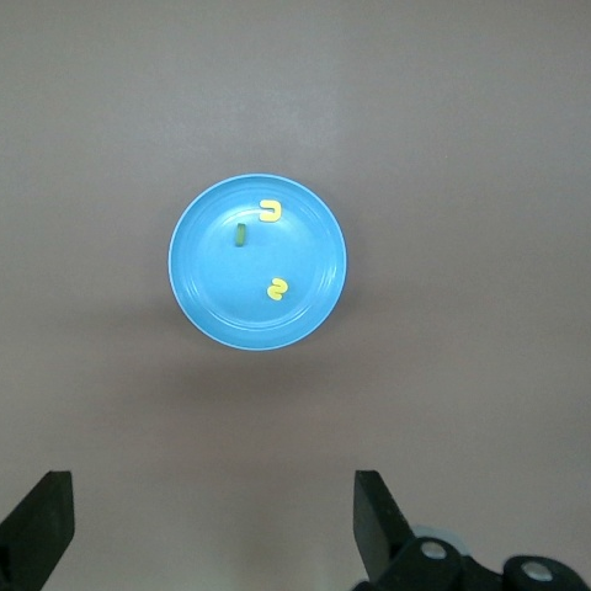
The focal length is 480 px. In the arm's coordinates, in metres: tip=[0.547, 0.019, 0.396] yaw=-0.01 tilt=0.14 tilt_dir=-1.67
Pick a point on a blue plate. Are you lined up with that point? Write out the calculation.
Blue plate: at (256, 264)
Spot straight below the gripper: (240, 276)
Gap right in the image ≈ 0.019 m
Gap up in the image ≈ 0.013 m
Image right, in the arm's axes = (cos(yaw), sin(yaw)) = (cos(-0.01), sin(-0.01)) = (1.000, -0.010)
Image up, in the arm's axes = (-sin(yaw), cos(yaw)) = (0.010, 1.000)
Move = gap right × image right + gap up × image up = 0.019 × (1.000, -0.010) + 0.013 × (0.010, 1.000) = (0.019, 0.013) m
Goal = tip + move = (0.547, 0.019) + (0.019, 0.013) = (0.566, 0.032) m
Distance to move = √(0.019² + 0.013²) = 0.023 m
Lined up (within 0.02 m)? 0.023 ≥ 0.02, so no
